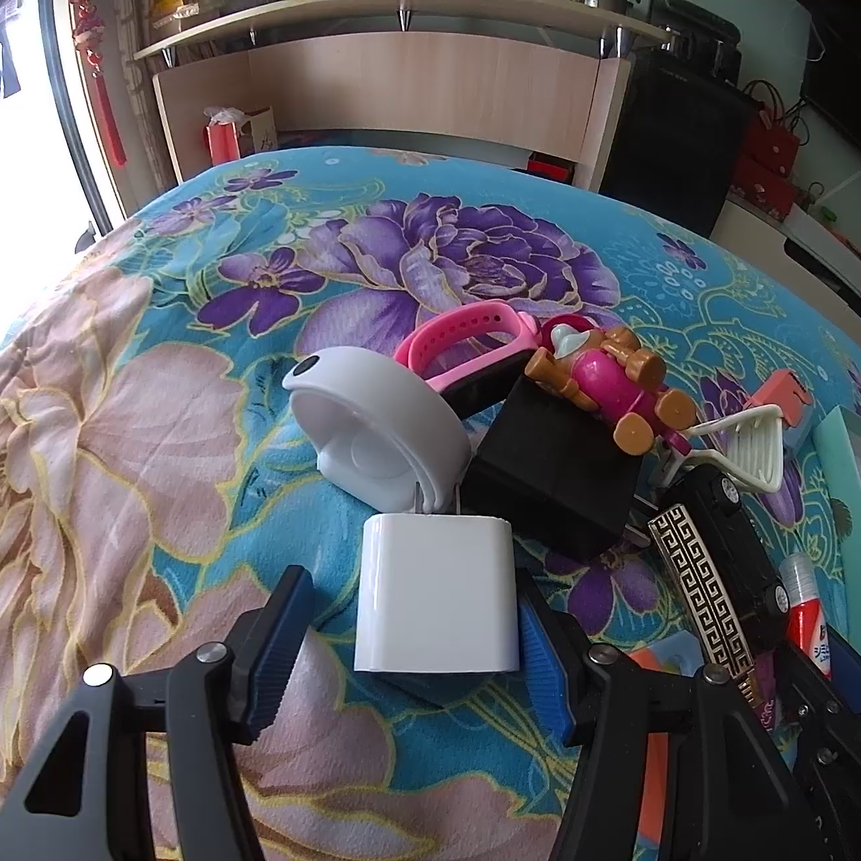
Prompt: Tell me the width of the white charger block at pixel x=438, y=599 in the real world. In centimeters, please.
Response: 3.9

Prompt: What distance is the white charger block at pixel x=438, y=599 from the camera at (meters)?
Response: 0.094

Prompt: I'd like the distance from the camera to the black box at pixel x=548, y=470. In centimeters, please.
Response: 11.2

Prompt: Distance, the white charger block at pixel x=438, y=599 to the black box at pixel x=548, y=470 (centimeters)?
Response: 4.9

